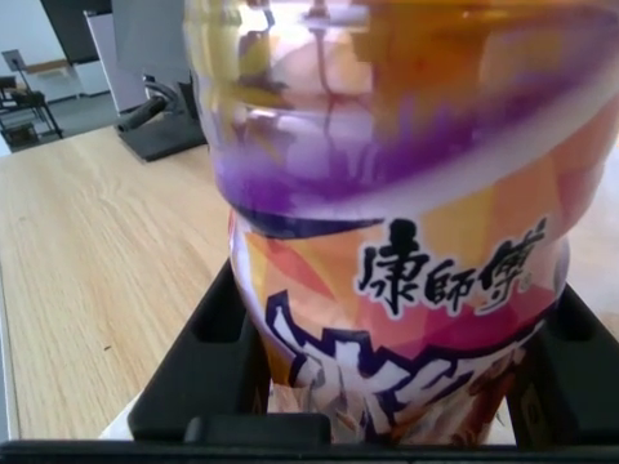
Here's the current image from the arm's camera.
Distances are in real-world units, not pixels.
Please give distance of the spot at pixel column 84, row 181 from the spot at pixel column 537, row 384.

21.8 in

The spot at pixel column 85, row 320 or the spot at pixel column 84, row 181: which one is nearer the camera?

The spot at pixel column 85, row 320

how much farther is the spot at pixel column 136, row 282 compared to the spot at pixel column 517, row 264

9.0 in

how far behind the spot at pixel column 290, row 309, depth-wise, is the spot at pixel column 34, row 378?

6.3 in

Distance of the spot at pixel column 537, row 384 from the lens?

3.0 in

